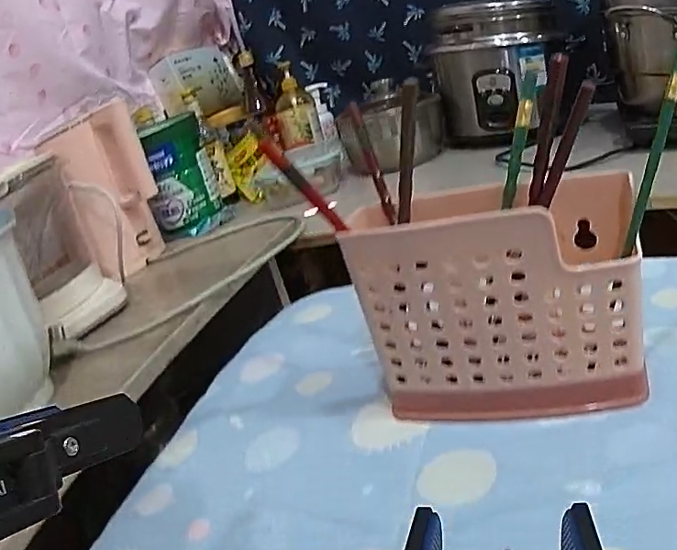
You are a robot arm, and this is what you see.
the point at (671, 295) ↔ the pink perforated utensil holder at (511, 320) distance: 20.4 centimeters.
the point at (481, 46) ↔ the point at (89, 454) distance: 87.7 centimeters.
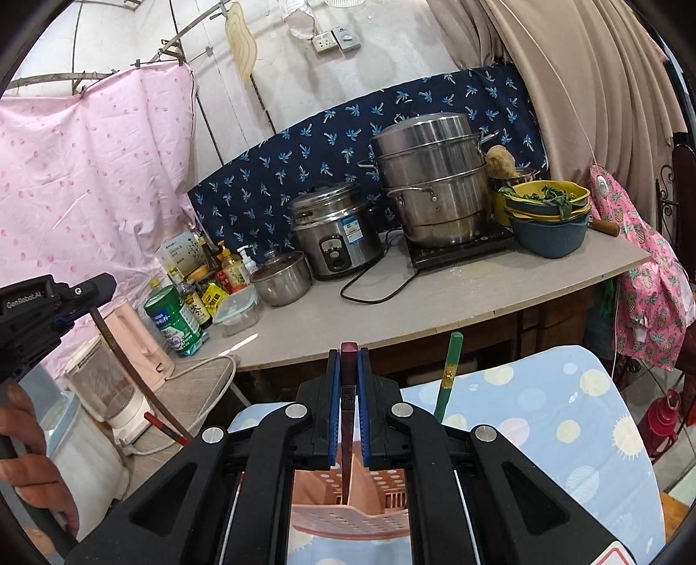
the green utensil at (448, 373) ↔ the point at (361, 204) distance: 66.2 centimeters.
the point at (266, 313) ↔ the point at (534, 145) distance: 104.2 centimeters.
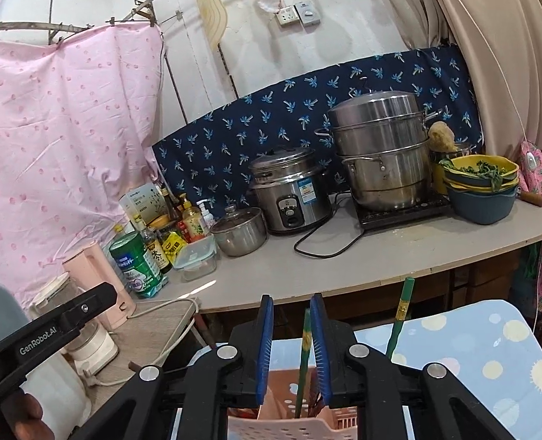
the point at (374, 377) ↔ the point at (190, 238) distance: 101.0 centimeters.
the point at (261, 178) ↔ the point at (312, 172) distance: 16.1 centimeters.
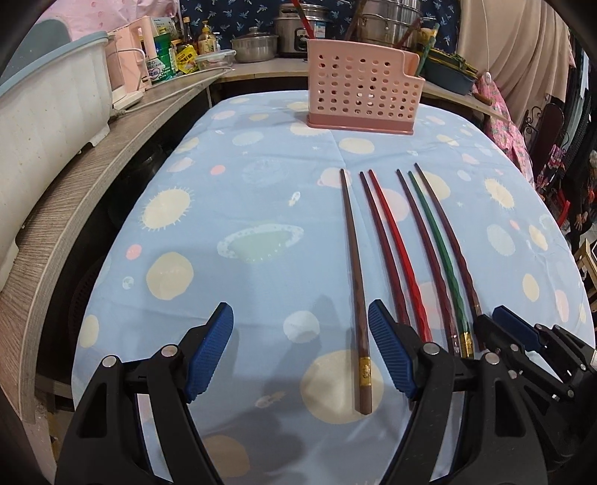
the point at (130, 100) ↔ the blue planet-print cloth at (261, 194) distance: 43.0 centimeters.
the perforated pink plastic basket at (364, 99) ↔ the point at (113, 253) distance: 38.4 centimeters.
